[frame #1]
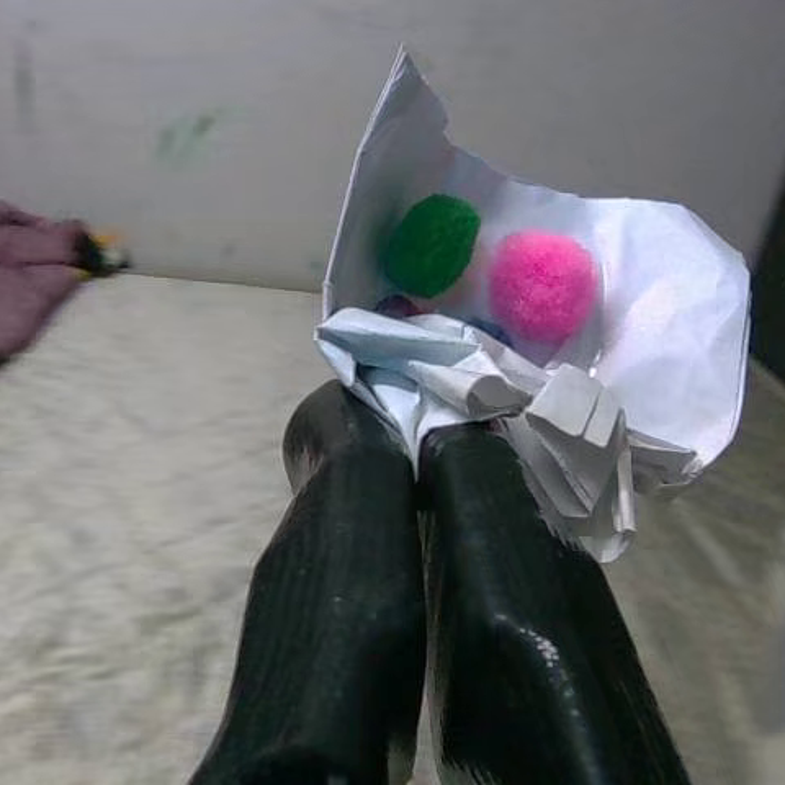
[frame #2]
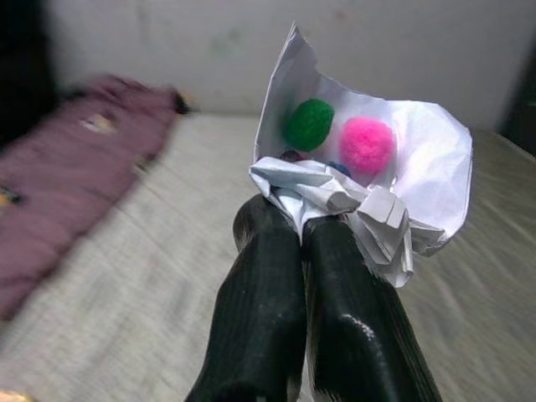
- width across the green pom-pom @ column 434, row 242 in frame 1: 16 millimetres
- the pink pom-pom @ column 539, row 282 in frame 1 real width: 23 millimetres
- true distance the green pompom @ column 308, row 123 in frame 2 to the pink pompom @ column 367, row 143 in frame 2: 26 millimetres
